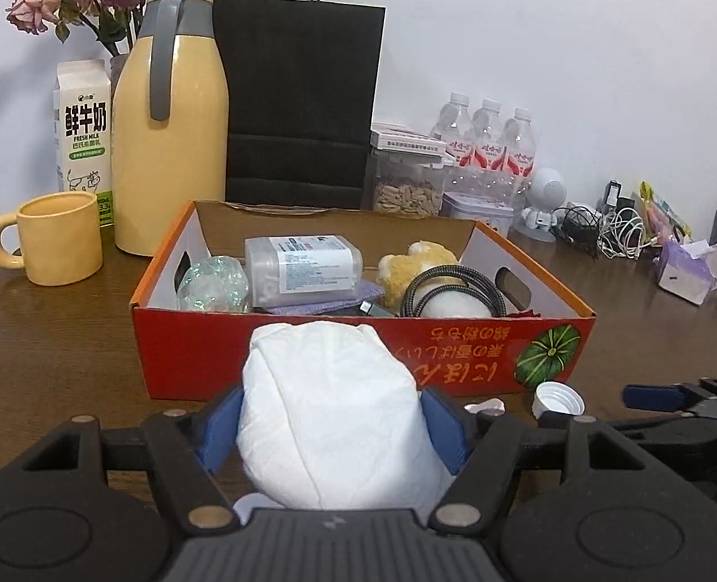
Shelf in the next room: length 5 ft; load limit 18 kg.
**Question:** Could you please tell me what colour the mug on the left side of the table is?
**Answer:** The mug is yellow.

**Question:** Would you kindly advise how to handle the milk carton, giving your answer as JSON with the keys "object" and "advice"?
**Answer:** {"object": "milk carton", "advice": "Grip its sides gently and keep it upright so that it is not crushed or spilled."}

**Question:** Depth check: which is nearer the camera, the point at 106,139 or the point at 444,86? Return JSON.
**Answer:** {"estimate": "point at 106,139"}

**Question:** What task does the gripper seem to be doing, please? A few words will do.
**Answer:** Moving a soft, bundled item at the box

**Question:** Depth estimate for the white tissue wad at 332,420, please. (Unit: mm) A rough figure will do. Return JSON.
**Answer:** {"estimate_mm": 123}

**Question:** Could you estimate how far the point at 523,230 is from the camera? (Unit: mm) A rough figure will do. Return JSON.
**Answer:** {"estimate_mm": 749}

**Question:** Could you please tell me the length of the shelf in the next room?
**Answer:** The shelf in the next room is 5 ft long.

